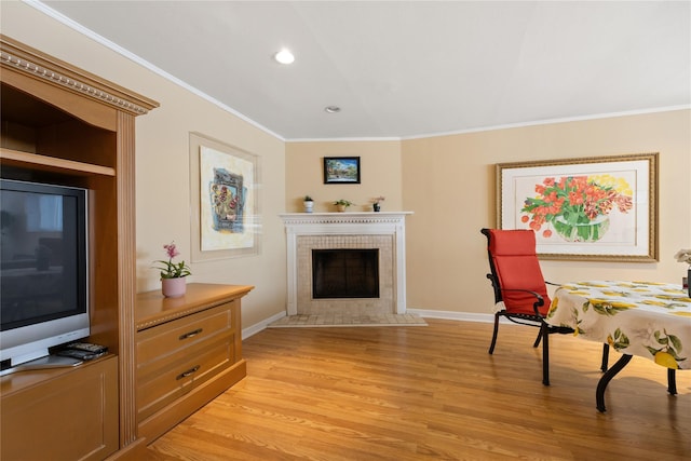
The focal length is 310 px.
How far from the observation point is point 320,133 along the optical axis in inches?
159

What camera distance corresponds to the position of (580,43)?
213 centimetres

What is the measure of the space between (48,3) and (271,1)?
48.4 inches

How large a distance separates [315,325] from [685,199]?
13.6ft

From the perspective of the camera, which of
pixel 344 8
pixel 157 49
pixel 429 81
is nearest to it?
pixel 344 8

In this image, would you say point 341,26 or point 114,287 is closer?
point 114,287

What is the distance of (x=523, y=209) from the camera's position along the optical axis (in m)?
3.68

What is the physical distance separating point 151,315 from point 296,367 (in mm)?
1303

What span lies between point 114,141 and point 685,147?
4.93m

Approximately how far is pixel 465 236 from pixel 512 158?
1.10 meters

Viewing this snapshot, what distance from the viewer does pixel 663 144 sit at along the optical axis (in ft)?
10.6

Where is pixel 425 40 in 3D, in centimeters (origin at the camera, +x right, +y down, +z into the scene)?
(54, -128, 208)

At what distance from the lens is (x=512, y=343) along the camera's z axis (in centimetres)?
306

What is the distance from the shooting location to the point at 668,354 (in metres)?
1.48

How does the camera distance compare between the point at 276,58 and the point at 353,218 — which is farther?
the point at 353,218

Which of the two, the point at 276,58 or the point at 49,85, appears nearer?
the point at 49,85

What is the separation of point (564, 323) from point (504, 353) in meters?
0.95

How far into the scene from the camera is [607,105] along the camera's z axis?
10.4 ft

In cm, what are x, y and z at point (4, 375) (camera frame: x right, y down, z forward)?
(-130, 55, 118)

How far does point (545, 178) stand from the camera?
3590 mm

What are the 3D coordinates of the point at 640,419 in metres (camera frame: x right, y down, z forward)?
(1.75, 1.12, 1.82)

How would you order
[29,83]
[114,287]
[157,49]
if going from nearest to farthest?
[29,83] → [114,287] → [157,49]

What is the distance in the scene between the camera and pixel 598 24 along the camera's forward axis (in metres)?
1.94
